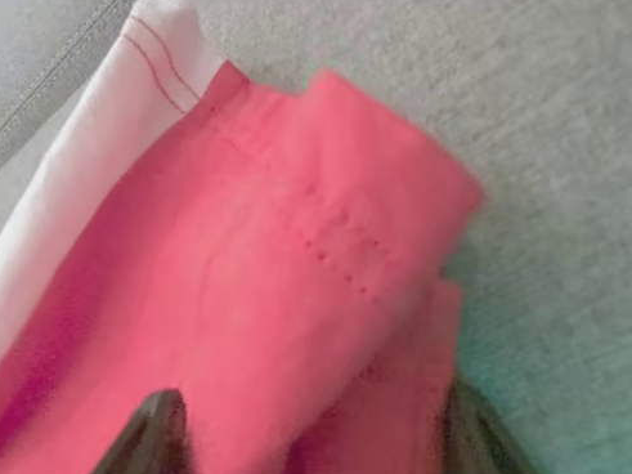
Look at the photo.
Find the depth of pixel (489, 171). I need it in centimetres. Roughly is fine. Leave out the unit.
11
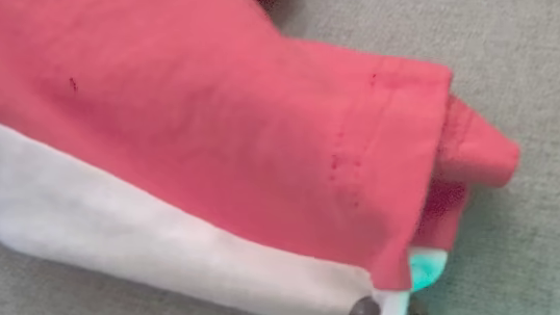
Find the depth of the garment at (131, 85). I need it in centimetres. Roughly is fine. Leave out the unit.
14
